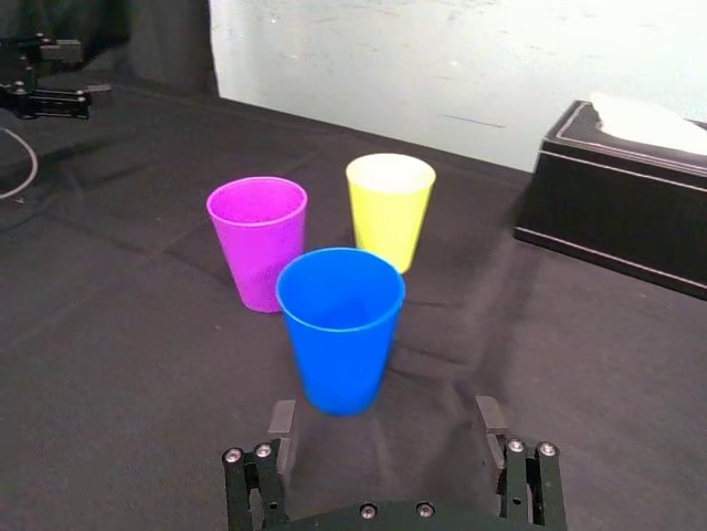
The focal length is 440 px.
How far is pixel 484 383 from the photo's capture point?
0.899ft

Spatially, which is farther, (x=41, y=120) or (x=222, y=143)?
(x=41, y=120)

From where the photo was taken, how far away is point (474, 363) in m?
0.287

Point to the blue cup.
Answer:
(340, 325)

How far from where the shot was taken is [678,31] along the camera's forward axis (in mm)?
566

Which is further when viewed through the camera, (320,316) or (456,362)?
(456,362)

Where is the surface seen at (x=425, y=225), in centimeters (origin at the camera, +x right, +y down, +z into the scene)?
(6.5, -4.5, 41.7)

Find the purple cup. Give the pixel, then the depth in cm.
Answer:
(256,237), 26.5 cm

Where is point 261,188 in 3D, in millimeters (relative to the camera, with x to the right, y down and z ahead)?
(-69, -60, 310)

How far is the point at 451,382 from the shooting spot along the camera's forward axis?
274mm

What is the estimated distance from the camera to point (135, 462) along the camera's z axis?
0.229m

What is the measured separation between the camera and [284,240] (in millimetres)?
276

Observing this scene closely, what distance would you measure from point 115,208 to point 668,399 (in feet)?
1.584

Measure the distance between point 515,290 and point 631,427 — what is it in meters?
0.126

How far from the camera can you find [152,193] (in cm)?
45.3

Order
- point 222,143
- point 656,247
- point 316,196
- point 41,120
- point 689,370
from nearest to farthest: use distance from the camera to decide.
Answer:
point 689,370 < point 656,247 < point 316,196 < point 222,143 < point 41,120

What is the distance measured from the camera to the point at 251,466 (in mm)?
149

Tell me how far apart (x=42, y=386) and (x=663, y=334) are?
417 millimetres

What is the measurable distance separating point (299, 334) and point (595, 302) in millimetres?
248
